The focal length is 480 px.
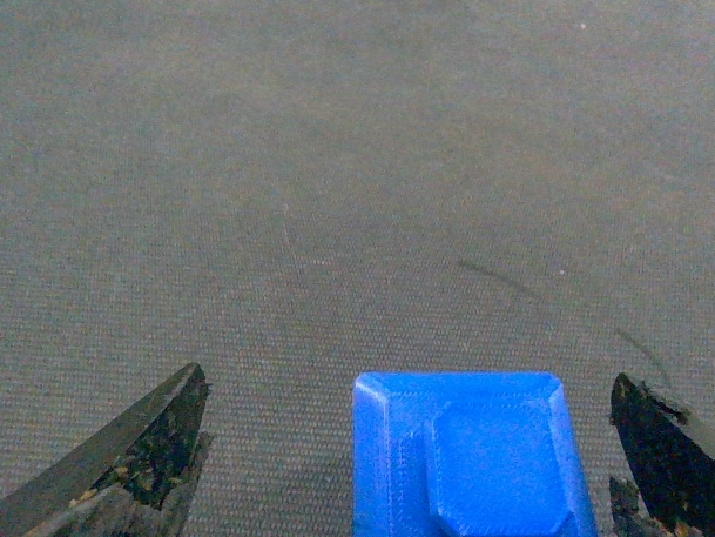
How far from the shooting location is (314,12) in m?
0.339

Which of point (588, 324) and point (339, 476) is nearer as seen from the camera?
point (339, 476)

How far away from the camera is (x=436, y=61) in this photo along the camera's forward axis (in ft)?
0.999

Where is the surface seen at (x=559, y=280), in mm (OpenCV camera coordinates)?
(84, 5, 196)

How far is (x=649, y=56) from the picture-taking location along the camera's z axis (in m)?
0.323

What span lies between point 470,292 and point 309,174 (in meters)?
0.097

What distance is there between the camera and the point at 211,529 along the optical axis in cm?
13.9

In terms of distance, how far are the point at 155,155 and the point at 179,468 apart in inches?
7.47

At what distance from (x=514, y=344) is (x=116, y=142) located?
0.697 ft

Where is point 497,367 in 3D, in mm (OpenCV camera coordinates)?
(51, 36, 172)

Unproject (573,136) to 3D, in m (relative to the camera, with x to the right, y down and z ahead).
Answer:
(0.119, -0.073, 0.259)

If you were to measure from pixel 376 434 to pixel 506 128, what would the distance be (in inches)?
8.83

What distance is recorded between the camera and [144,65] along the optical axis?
288mm

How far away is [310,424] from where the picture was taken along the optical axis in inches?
6.18

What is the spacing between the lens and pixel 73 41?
0.984 feet

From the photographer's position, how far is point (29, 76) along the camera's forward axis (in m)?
0.275

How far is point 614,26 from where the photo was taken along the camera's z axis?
34.8 cm

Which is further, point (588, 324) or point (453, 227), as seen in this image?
point (453, 227)

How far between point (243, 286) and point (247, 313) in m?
0.013

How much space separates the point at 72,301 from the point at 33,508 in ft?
0.468

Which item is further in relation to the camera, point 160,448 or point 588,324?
point 588,324

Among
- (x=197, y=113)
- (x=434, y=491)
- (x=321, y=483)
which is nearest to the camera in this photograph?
(x=434, y=491)

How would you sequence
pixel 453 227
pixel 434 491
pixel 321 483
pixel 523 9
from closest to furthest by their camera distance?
pixel 434 491
pixel 321 483
pixel 453 227
pixel 523 9
